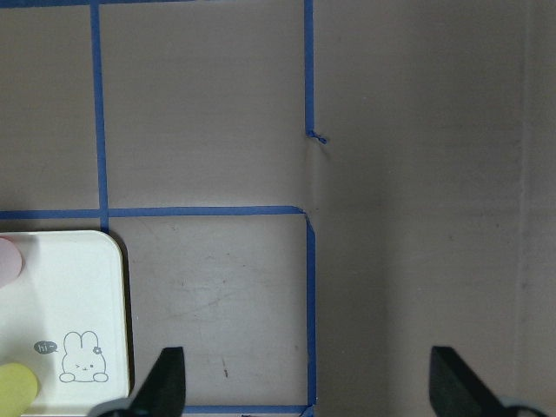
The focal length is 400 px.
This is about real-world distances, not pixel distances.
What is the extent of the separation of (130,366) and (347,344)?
0.260 meters

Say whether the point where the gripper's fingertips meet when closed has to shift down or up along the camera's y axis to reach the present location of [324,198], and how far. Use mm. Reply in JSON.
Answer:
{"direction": "up", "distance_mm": 71}

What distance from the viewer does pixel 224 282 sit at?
1.548 ft

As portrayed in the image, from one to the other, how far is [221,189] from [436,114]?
0.256 meters

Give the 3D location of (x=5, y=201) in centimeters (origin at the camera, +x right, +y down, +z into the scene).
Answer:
(-32.2, -1.1, 47.1)

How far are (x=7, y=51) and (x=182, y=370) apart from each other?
48.2cm

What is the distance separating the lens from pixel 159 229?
46.9cm

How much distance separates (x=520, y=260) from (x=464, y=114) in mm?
179

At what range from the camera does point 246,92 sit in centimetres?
45.4

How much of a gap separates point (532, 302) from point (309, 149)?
311mm

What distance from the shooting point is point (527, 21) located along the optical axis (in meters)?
0.440

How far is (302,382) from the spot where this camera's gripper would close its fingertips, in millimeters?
351

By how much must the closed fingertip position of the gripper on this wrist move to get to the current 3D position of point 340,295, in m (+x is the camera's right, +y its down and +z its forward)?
(0.057, 0.042, 0.309)

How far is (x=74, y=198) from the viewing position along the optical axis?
46.9 centimetres

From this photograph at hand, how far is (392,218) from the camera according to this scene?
1.511 feet

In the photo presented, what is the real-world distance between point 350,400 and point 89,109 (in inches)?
17.96

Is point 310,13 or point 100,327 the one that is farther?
point 100,327

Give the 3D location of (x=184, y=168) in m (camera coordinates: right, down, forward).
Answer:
(-0.110, -0.047, 0.463)

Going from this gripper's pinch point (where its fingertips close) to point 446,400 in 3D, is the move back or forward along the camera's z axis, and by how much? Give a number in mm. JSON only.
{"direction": "back", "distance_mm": 28}

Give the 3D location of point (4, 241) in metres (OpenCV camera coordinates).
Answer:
(-0.313, 0.036, 0.457)

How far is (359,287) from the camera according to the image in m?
0.468

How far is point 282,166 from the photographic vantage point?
0.459m

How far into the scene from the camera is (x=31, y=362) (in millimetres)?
483
